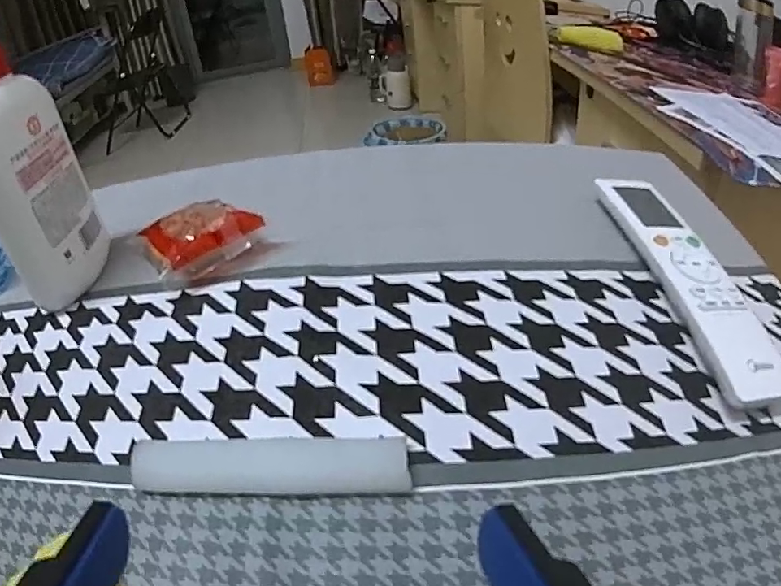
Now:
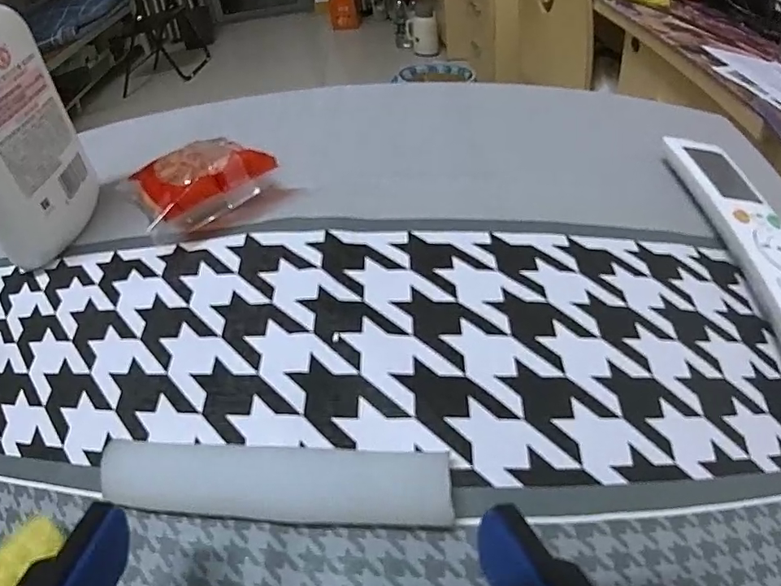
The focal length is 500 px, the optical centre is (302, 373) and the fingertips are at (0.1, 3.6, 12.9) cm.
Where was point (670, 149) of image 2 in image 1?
[602, 190]
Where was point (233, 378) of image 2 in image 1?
[235, 393]
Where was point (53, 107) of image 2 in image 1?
[73, 170]
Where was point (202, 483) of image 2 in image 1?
[213, 470]
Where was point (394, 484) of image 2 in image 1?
[364, 463]
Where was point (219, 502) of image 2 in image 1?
[227, 483]
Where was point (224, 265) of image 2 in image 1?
[223, 306]
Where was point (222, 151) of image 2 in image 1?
[218, 212]
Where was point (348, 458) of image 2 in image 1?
[327, 446]
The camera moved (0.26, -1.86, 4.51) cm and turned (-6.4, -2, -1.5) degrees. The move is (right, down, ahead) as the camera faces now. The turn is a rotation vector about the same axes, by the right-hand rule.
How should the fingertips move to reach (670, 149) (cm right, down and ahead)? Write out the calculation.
Match in image 1: (602, 190)
Lens distortion: too large to triangulate
Depth by eye ~ 20.0 cm
Right of the camera ~ 20.5 cm
Down from the camera ~ -12.5 cm
Offset = (right, down, depth) - fingertips = (20.5, -12.5, 20.0) - (0.1, 3.6, 12.9) = (20.4, -16.1, 7.1) cm
Would closing now pinch that exact spot? no
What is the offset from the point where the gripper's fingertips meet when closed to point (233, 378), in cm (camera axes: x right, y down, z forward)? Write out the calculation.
Match in image 1: (235, 393)
Lens distortion: small
Corrected for the turn = (235, 393) rotated by (6.4, 2, 1.5) degrees = (253, 336)
Parallax in y = 336 - 378 = -42 px
Pixels from centre = 336 - 373 = -37 px
Depth = (focal length * move down - pixels from centre * move ahead) / parallax = (500 * (-1.86) - (-37) * 4.51) / (-42) = (-930 - (-166.87)) / (-42) = -763.13 / (-42) = 18.2 cm
Right of the camera = (x - centre x) * depth / focal length = (233 - 302) * 18.2 / 500 = -2.5 cm
Down from the camera = (y - centre y) * depth / focal length = (378 - 373) * 18.2 / 500 = 0.2 cm
Offset = (right, down, depth) - fingertips = (-2.5, 0.2, 18.2) - (0.1, 3.6, 12.9) = (-2.6, -3.4, 5.3) cm
Would closing now pinch that exact spot? no
